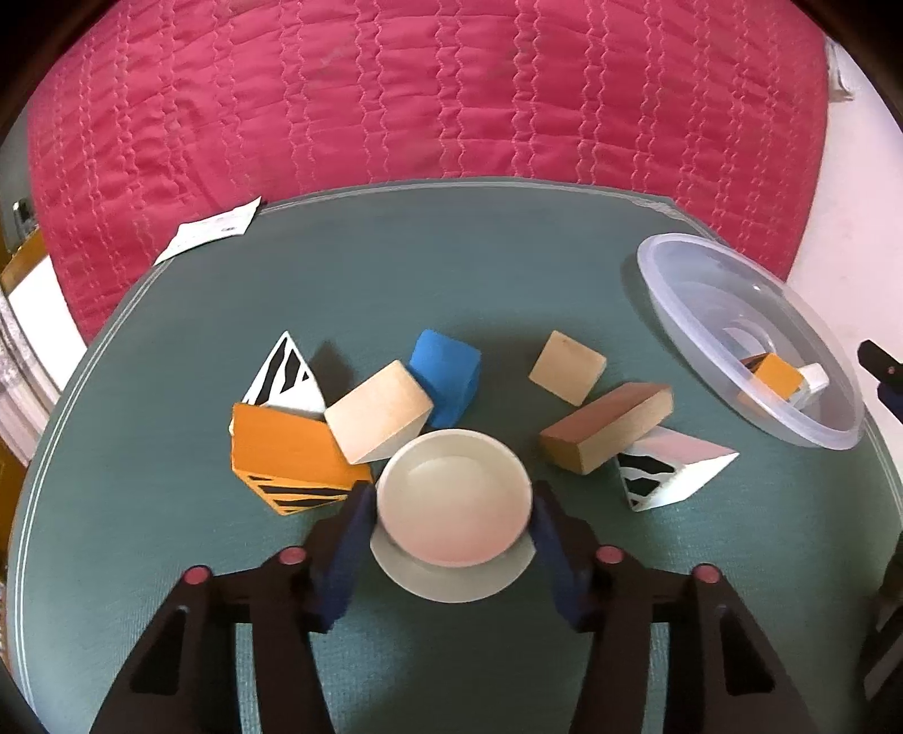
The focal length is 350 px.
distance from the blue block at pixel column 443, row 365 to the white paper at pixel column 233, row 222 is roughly 39.0cm
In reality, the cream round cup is 4.9cm wide.
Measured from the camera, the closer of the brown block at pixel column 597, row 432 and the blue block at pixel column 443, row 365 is the brown block.
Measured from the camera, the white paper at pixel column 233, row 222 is 33.4cm away.
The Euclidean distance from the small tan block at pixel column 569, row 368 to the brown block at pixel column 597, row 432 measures 5.0cm.
